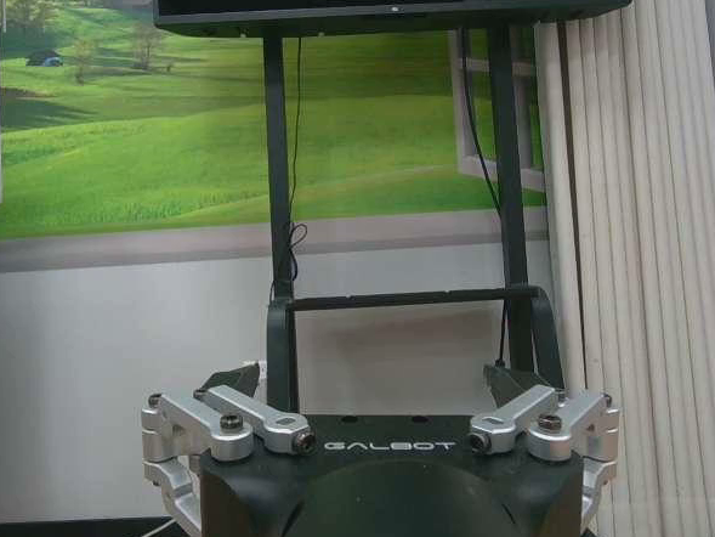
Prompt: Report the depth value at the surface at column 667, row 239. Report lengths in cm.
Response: 100.7 cm

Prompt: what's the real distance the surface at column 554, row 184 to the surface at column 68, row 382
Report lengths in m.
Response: 1.246 m

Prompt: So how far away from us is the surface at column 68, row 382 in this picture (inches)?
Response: 45.8 in

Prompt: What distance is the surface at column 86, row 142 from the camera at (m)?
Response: 1.178 m

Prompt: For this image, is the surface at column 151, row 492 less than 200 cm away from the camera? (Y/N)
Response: Y

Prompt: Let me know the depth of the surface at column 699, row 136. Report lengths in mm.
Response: 1012 mm

